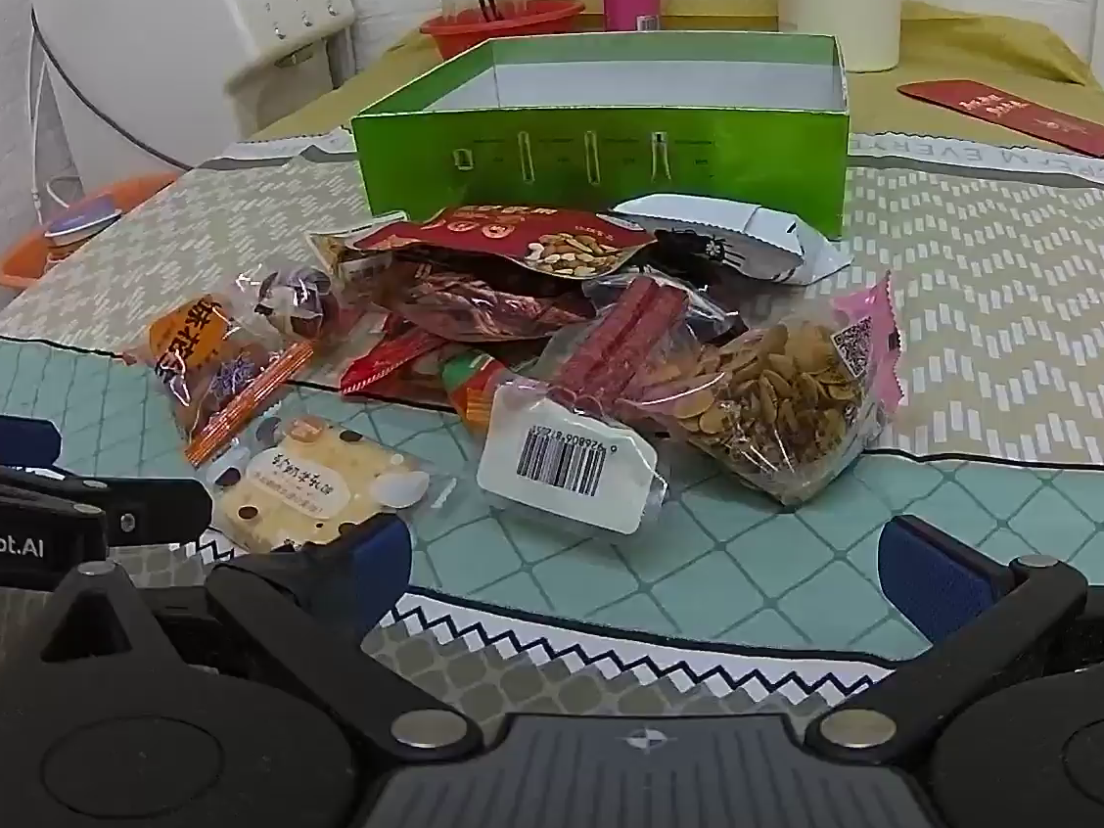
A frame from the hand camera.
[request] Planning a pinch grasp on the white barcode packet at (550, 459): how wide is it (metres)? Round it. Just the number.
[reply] 0.03
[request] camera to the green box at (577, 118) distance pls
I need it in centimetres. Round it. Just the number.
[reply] 36
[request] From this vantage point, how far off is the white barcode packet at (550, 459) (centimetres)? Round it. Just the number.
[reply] 21
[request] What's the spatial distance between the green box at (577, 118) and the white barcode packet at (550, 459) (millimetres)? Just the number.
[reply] 214
